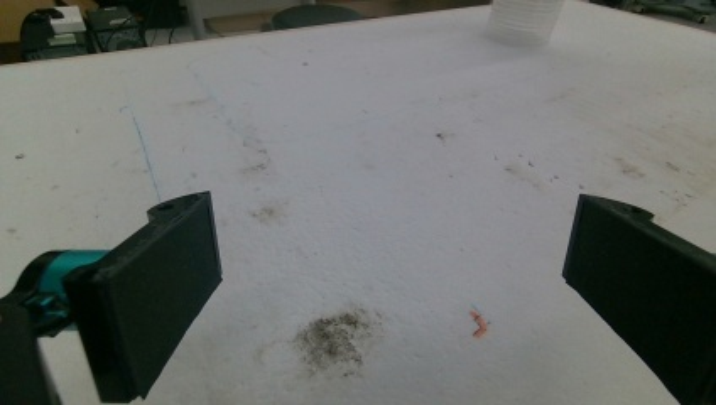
Depth reading at the tiny orange scrap at 480,324? Measure in centimeters. Roughly is fine. Reply in plain English. -> I'd estimate 14 centimetres.
9 centimetres: is the surface at 502,189 farther than that from the camera? Return a boolean. -> True
I'd like the distance from the camera to the surface at 478,112. Measure in centimeters. Roughly is fine. Reply in plain English. -> Maybe 28 centimetres.
Of the surface at 352,243 and the surface at 173,304, which has the smaller depth? Reply in plain English. -> It's the surface at 173,304.
Going by depth from the camera, is the surface at 627,228 the nearer one relative to the surface at 691,220? Return a boolean. -> True
Depth of the surface at 510,353 from the viewer? Measure in centimeters. Roughly is fine. Reply in plain English. -> Maybe 13 centimetres.
